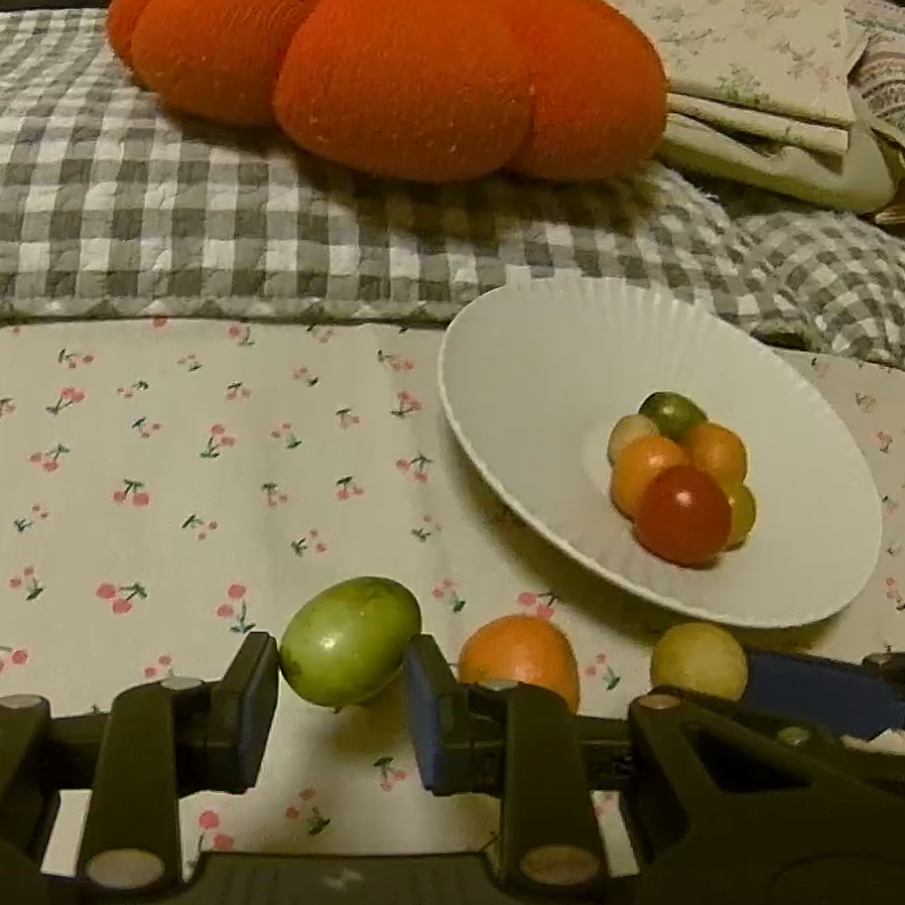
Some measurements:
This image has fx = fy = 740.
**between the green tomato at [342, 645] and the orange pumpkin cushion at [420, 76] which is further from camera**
orange pumpkin cushion

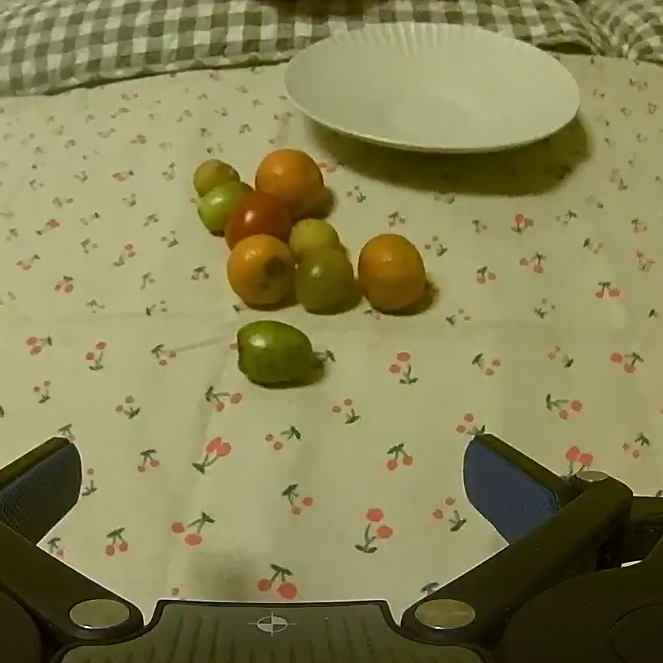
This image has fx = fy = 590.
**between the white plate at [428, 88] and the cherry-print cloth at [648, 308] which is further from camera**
white plate

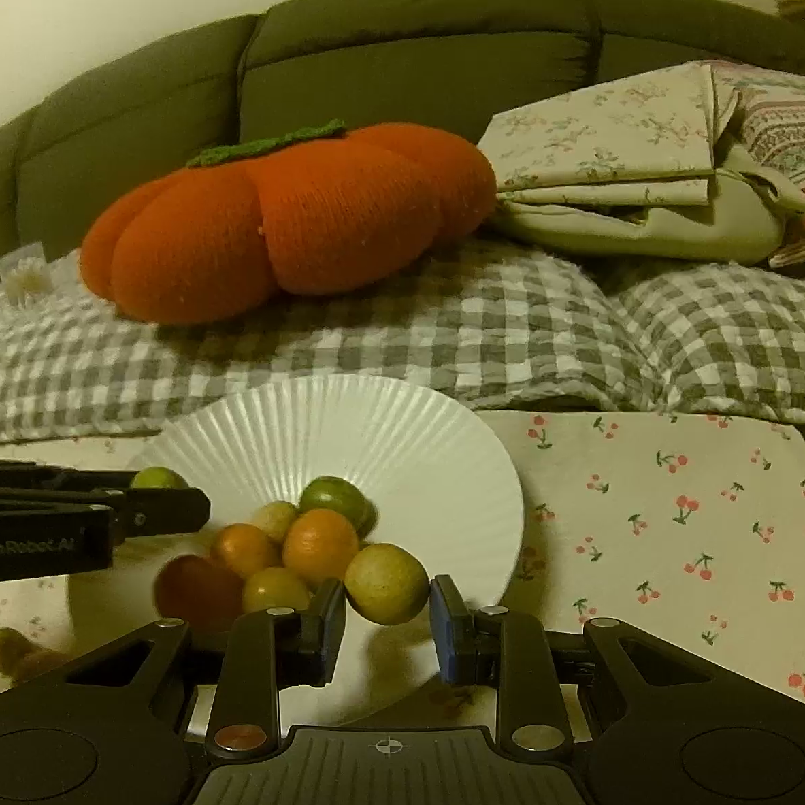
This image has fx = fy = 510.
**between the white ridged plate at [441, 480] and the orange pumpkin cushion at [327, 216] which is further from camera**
orange pumpkin cushion

